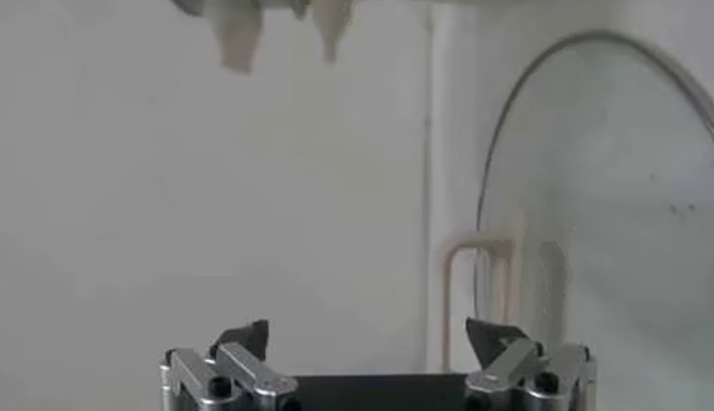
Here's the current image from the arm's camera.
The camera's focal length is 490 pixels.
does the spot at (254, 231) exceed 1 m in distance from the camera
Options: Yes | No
No
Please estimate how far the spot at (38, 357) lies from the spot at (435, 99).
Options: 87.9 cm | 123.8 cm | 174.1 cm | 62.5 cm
62.5 cm
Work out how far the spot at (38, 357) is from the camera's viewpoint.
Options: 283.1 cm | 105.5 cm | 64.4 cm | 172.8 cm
64.4 cm
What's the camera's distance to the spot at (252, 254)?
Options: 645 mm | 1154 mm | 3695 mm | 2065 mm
645 mm
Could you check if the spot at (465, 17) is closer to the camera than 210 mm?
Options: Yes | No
No
